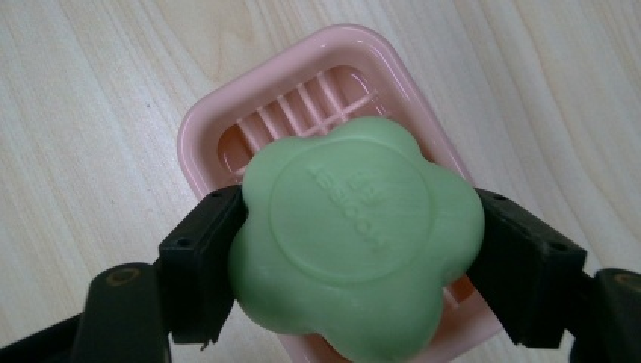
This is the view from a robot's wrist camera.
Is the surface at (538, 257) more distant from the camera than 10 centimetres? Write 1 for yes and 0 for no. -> 0
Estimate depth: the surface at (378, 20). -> It's about 14.4 centimetres away.
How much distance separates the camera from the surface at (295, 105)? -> 12.7 centimetres.
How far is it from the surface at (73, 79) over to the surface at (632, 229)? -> The distance is about 25.6 centimetres.
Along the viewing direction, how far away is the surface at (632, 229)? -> The depth is 14.3 centimetres.
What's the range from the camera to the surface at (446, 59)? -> Depth: 14.3 centimetres.
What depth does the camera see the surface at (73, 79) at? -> 14.6 centimetres from the camera.
